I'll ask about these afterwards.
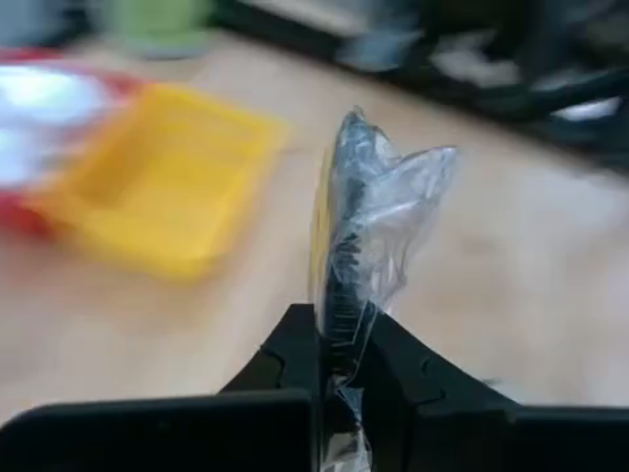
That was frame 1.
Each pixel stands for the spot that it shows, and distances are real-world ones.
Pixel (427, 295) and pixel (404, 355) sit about 28 centimeters from each other.
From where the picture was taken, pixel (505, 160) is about 50 centimeters away.
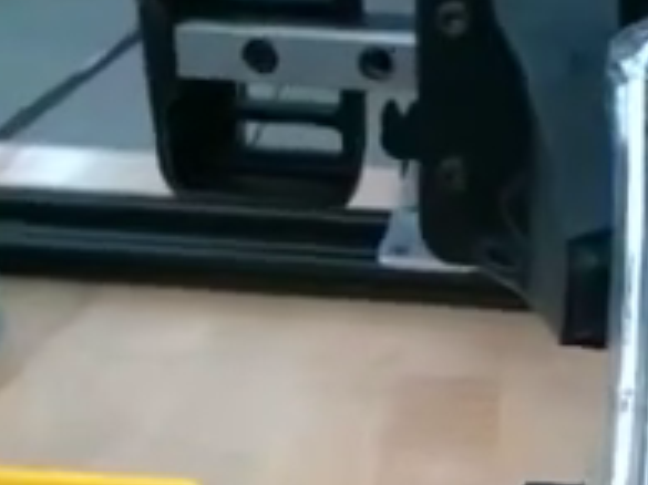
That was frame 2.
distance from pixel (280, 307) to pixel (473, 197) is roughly 40 centimeters
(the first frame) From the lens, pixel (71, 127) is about 30 centimeters away.
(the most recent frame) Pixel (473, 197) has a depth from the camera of 16 centimeters.
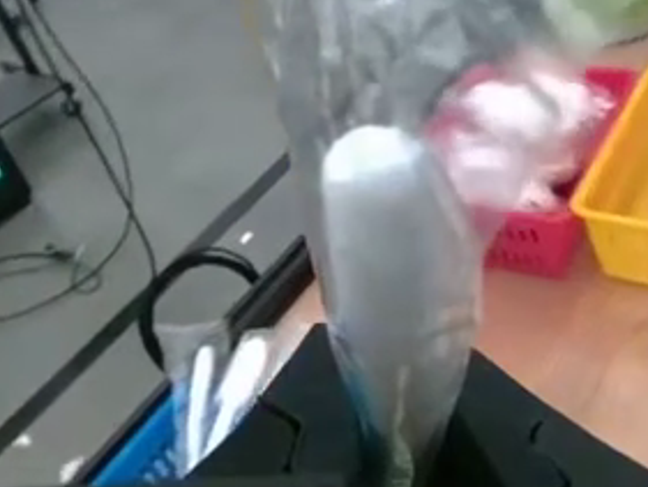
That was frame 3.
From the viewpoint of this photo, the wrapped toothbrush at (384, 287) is 7 centimeters away.
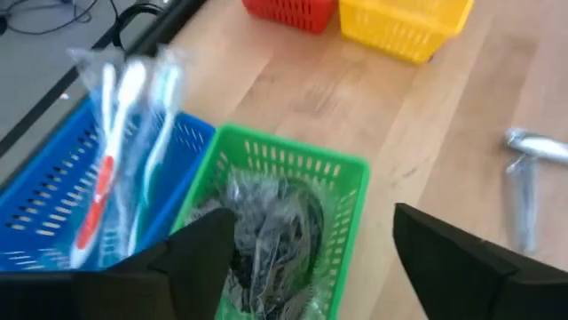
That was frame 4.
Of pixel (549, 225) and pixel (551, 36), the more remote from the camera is pixel (551, 36).
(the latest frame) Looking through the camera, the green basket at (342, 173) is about 20 centimeters away.
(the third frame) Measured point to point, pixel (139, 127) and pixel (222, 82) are 36 centimeters apart.
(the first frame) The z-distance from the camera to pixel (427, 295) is 34 centimeters.
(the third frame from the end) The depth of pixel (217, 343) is 53 centimeters.
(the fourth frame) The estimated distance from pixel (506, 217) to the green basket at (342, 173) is 14 centimeters.
